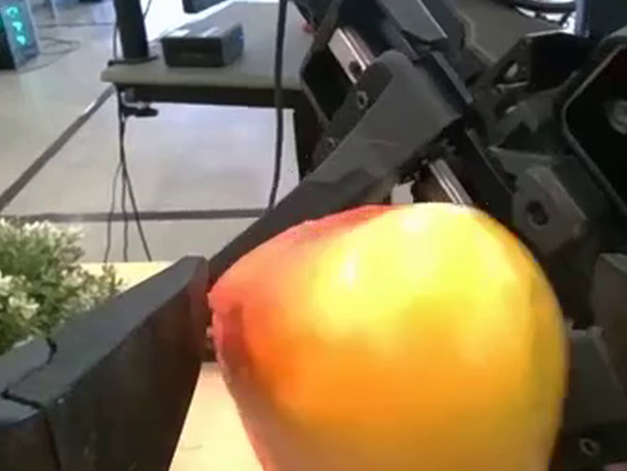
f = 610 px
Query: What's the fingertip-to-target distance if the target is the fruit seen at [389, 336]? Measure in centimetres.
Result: 3 centimeters
